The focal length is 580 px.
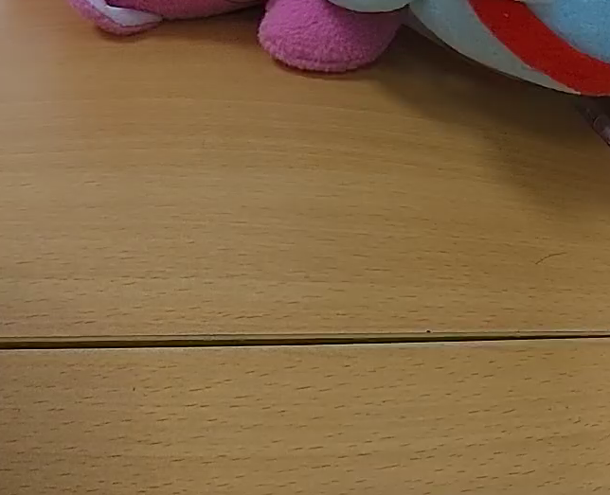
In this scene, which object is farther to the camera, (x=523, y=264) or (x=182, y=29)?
(x=182, y=29)

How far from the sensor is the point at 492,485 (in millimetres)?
123

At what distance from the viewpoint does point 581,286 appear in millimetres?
179

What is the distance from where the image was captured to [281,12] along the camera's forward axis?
0.234 metres

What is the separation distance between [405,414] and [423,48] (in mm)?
213

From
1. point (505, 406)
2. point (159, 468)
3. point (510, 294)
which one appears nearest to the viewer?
point (159, 468)

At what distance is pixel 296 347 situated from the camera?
13.9 cm

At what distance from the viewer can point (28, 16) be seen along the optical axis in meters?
0.259

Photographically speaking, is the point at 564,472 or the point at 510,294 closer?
the point at 564,472

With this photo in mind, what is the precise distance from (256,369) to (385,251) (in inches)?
2.27

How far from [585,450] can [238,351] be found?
96 mm

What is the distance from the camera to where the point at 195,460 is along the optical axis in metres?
0.114

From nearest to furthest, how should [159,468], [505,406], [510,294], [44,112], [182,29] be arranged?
[159,468] < [505,406] < [510,294] < [44,112] < [182,29]

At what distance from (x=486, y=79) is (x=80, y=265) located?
218 millimetres

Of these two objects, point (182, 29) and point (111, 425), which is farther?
point (182, 29)

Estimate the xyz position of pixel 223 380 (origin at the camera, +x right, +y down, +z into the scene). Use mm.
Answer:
(-18, 30, 129)

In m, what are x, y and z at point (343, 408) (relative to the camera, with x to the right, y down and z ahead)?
(0.010, 0.036, 0.130)

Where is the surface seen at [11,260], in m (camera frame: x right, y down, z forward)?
(-0.078, 0.002, 0.142)

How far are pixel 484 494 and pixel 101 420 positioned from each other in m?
0.089

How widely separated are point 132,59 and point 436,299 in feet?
0.524

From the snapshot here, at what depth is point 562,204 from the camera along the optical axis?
210mm

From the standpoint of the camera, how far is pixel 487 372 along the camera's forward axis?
0.145 meters

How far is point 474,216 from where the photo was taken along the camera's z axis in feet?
0.627
